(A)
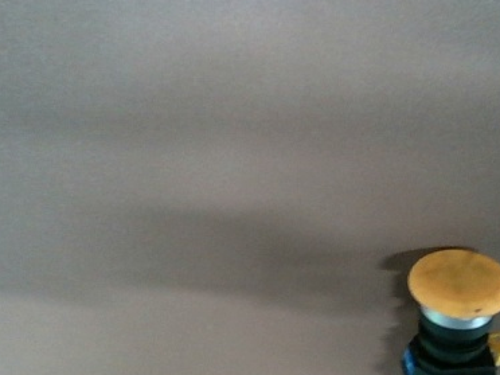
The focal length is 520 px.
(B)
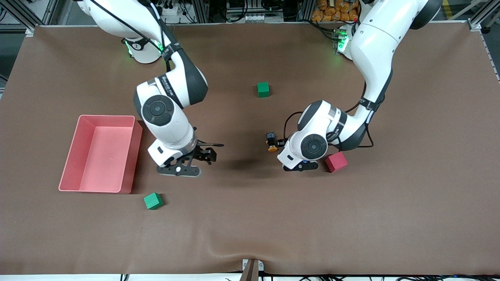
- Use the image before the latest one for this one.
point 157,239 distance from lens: 8.5 inches.
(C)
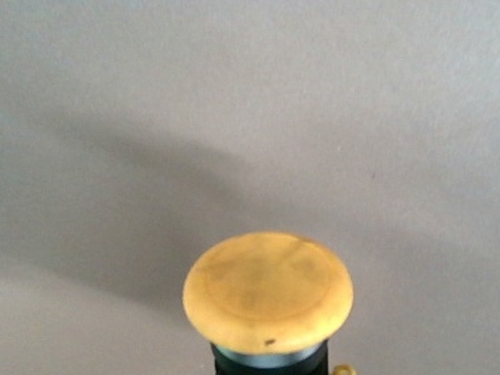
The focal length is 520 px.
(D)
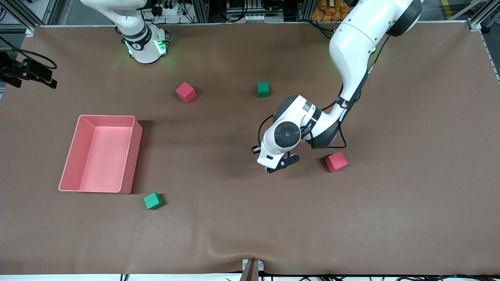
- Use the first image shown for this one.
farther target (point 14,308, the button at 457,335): Point 14,308.
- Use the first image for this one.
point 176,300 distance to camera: 9.0 inches.
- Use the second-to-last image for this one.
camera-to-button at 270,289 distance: 4.5 inches.
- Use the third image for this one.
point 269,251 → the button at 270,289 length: 0.5 inches.
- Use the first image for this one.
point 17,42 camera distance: 7.4 inches.
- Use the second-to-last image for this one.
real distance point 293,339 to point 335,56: 4.7 inches.
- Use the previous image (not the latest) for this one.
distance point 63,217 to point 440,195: 6.1 inches.
